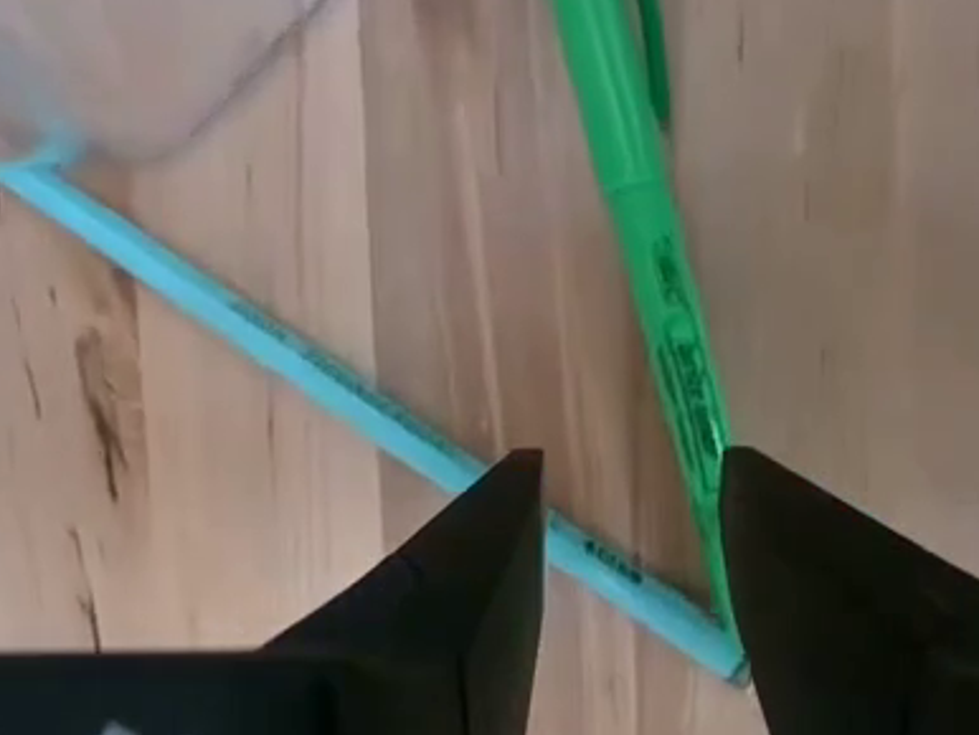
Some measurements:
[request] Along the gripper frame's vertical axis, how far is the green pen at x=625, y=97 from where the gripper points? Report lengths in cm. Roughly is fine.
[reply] You'd move 5 centimetres up.
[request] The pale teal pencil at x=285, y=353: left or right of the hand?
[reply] Pretty sure it's left.
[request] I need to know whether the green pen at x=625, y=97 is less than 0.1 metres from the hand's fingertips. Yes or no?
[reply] yes
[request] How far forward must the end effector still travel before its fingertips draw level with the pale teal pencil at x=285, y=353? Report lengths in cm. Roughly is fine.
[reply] Close to 4 centimetres.
